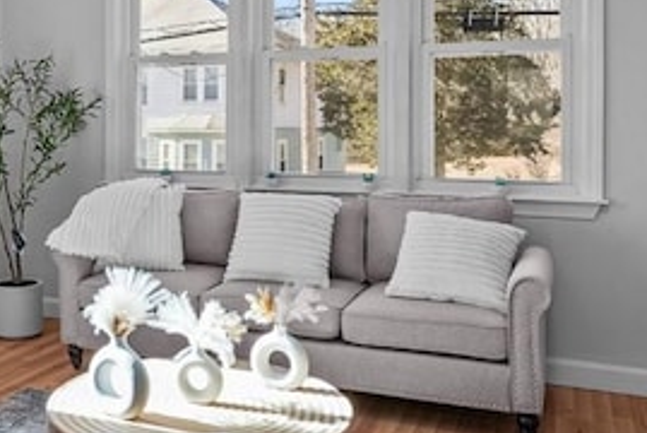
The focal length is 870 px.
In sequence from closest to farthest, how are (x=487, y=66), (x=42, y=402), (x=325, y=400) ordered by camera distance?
(x=325, y=400) < (x=42, y=402) < (x=487, y=66)

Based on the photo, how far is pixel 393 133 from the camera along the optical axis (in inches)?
178

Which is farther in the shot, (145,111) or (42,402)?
(145,111)

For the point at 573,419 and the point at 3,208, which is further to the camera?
the point at 3,208

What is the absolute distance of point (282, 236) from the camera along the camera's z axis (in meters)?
4.08

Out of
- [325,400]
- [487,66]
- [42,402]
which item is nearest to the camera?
[325,400]

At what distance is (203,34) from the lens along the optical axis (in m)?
4.87

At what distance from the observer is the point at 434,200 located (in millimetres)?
4156

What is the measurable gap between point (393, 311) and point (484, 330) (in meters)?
0.35

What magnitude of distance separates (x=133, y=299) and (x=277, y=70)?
2.53 m

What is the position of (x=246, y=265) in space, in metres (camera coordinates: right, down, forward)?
(-0.36, 0.22, 4.05)

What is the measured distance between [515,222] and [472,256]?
66cm

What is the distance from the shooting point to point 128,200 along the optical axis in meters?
4.26

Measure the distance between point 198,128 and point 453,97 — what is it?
4.67ft

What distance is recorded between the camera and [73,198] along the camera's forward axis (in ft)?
16.6

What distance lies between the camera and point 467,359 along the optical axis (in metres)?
3.58

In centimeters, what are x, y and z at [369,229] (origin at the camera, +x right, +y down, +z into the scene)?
(20, 5, 419)

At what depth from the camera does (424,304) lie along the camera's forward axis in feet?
12.1

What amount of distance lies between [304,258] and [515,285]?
0.95 metres

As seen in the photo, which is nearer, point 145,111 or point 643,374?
point 643,374

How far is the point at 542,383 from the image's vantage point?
350 cm

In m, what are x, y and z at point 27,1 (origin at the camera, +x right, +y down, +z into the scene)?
(-1.80, -1.31, 5.02)

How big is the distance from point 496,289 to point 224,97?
1.93 meters
